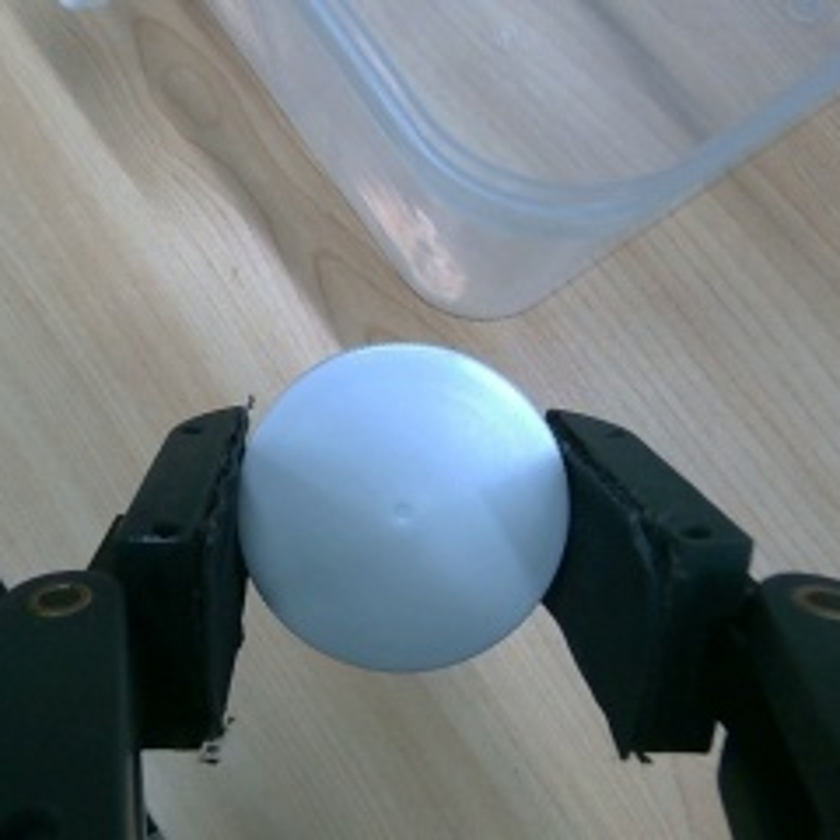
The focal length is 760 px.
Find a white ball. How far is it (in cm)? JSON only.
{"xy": [404, 474], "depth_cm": 8.5}
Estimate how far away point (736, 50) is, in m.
0.230
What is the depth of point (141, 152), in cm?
23.7
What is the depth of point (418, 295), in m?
0.228
